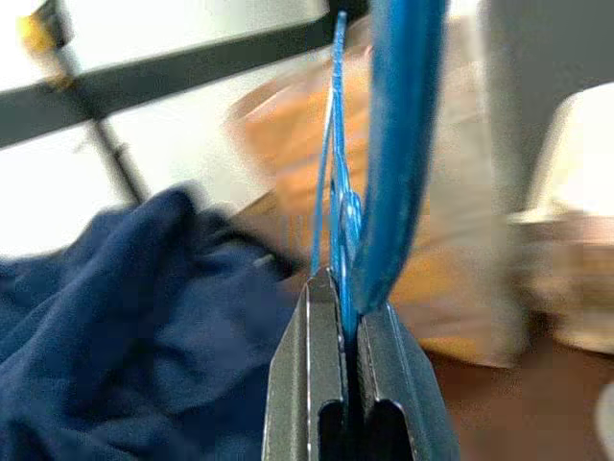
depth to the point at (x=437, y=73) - 6.5 cm
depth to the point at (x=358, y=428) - 6.8 cm
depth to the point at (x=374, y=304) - 7.2 cm
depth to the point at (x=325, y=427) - 6.4 cm
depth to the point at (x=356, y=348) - 7.7 cm
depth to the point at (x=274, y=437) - 6.4 cm
